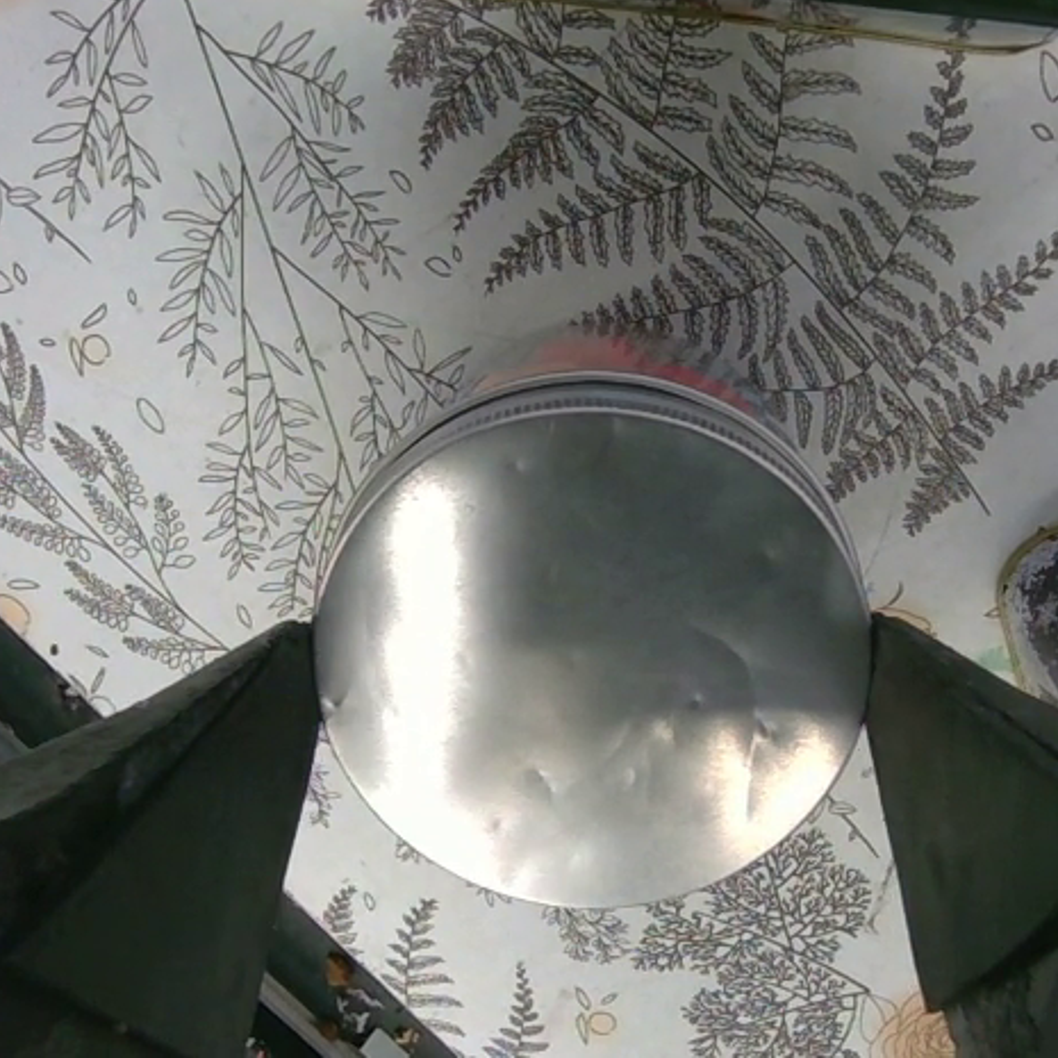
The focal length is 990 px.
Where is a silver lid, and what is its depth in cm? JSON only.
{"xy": [594, 538], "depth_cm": 13.1}
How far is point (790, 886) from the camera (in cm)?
23.5
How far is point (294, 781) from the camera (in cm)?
13.5
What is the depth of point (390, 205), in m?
0.186
